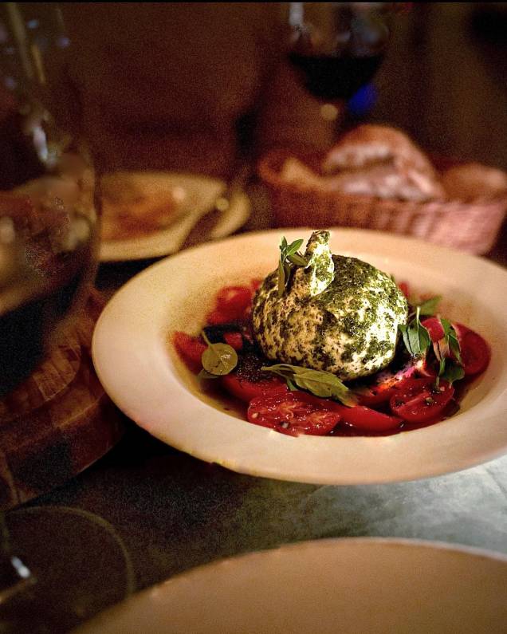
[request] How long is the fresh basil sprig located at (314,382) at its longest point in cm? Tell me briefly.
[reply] 7 centimetres or so.
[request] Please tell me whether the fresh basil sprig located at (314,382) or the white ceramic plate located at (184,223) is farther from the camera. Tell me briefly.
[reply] The white ceramic plate is further.
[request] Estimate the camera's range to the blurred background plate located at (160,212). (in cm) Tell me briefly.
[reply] Around 84 centimetres.
